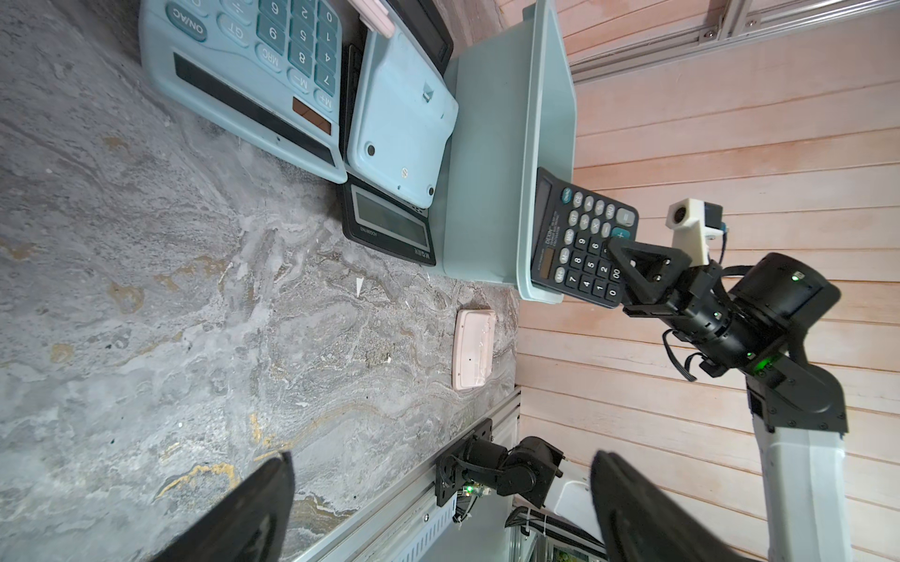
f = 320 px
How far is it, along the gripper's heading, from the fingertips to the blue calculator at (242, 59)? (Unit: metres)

Roughly 0.161 metres ahead of the tips.

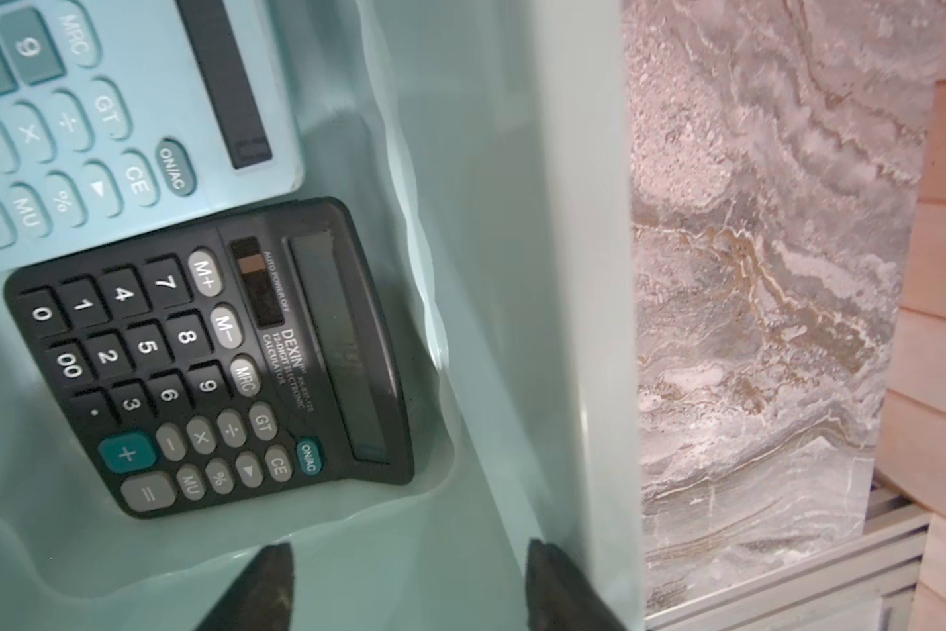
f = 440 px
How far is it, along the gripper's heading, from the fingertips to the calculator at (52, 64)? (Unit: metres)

Roughly 0.093 metres ahead of the tips.

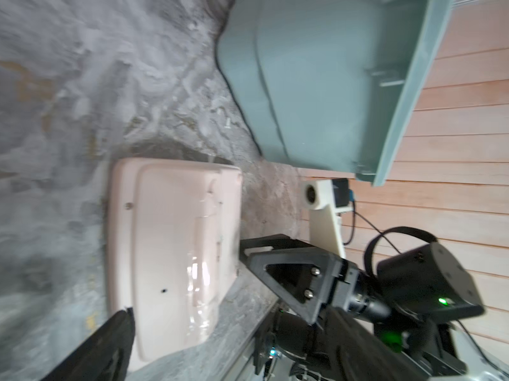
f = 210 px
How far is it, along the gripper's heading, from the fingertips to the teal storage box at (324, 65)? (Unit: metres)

Roughly 0.103 metres ahead of the tips.

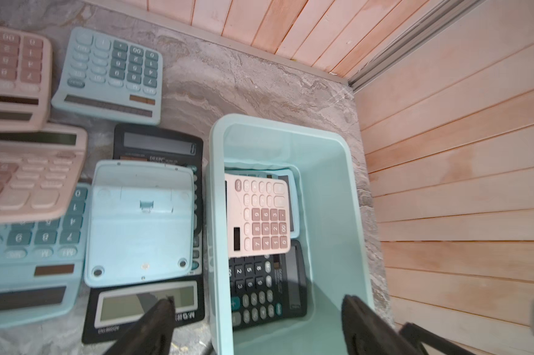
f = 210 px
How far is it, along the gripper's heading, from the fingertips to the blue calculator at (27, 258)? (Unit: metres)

Roughly 0.104 metres ahead of the tips.

